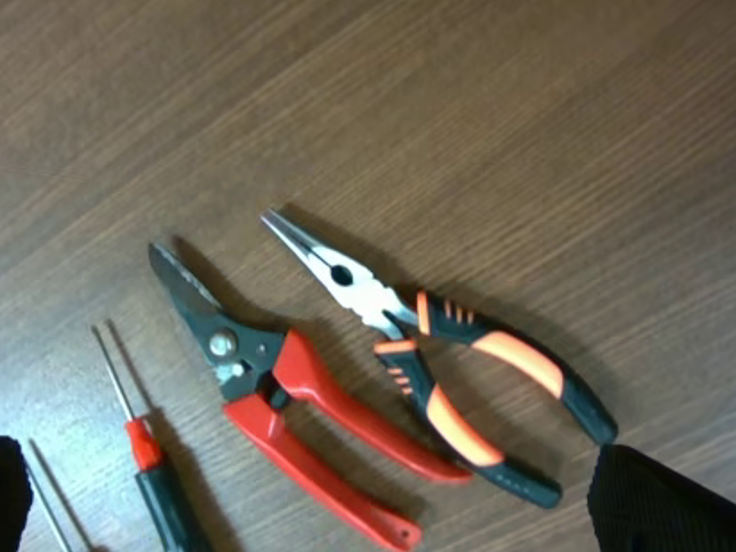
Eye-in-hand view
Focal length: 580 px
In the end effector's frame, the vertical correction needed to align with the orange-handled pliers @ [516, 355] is 5.7 centimeters down.
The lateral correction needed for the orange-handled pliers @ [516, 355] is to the right.
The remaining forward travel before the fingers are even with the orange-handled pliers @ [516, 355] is 11.7 centimeters.
